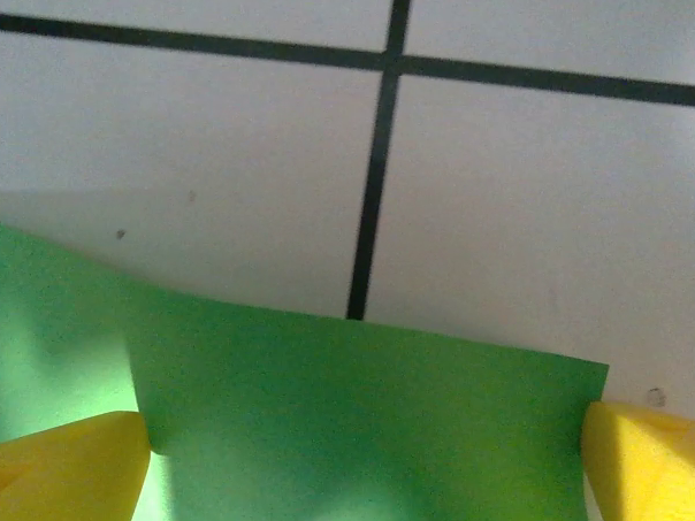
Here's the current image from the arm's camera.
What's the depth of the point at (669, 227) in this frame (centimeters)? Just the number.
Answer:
8.7
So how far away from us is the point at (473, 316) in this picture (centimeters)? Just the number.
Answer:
9.3
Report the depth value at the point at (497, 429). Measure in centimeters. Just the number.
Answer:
9.4
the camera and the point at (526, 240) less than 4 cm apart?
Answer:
no
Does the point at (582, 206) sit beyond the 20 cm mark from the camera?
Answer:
no
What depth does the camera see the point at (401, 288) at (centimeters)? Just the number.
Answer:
9.5
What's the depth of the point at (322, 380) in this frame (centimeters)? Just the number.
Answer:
9.7
